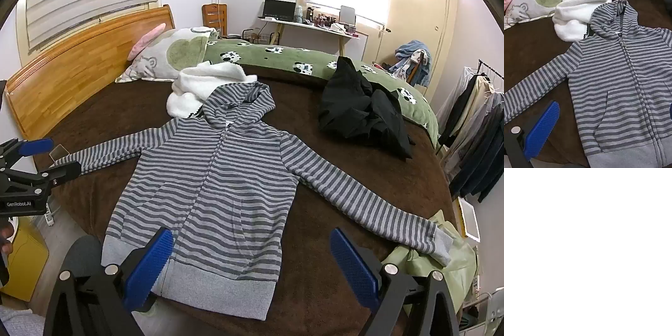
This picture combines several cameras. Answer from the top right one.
depth order point column 668, row 44 vs the heart-patterned pillow seen at column 534, row 0 - farther - The heart-patterned pillow seen at column 534, row 0.
est. distance the brown blanket seen at column 511, row 58 to the grey striped hoodie seen at column 628, row 76 - 59.7 cm.
lens-to-brown blanket seen at column 511, row 58 distance - 65.2 cm.
